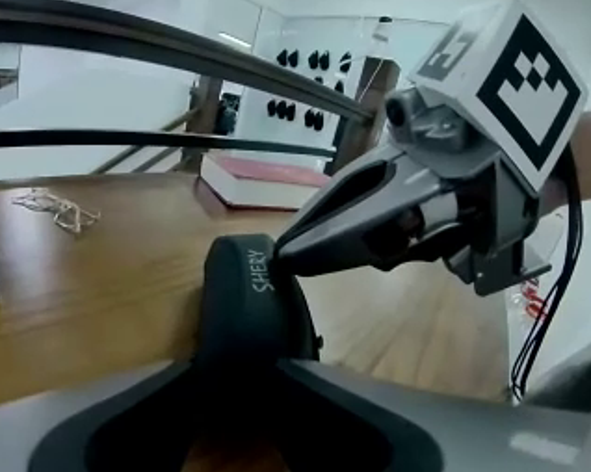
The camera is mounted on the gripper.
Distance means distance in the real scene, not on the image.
distance from point <78, 184> to point <437, 342> is roughly 49.3 cm
distance from point <181, 41> to point <268, 209> is roughly 37.8 cm
distance from point <138, 104> to point <281, 179> is roughly 205.0 cm
The camera sees point <138, 104> at a depth of 184.7 cm.
Looking at point <268, 209> and point <437, 342>, the one further back is point <268, 209>.
